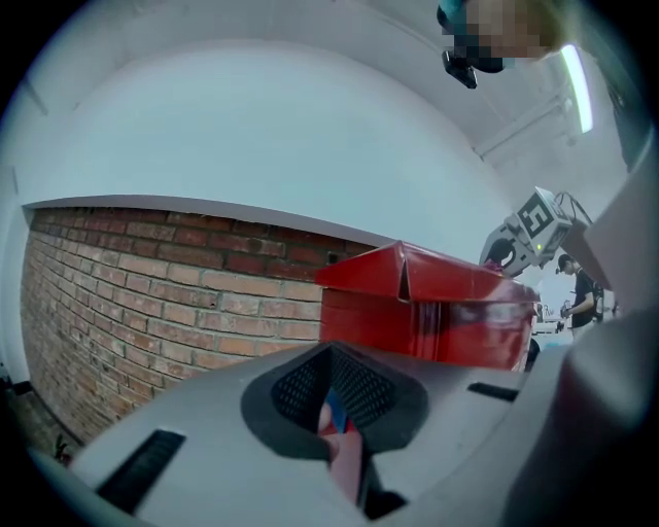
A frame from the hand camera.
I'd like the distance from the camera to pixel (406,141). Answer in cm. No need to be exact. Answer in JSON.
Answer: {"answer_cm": 51}
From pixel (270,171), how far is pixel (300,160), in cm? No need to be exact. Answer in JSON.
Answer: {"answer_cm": 8}
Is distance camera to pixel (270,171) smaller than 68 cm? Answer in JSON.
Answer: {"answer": true}
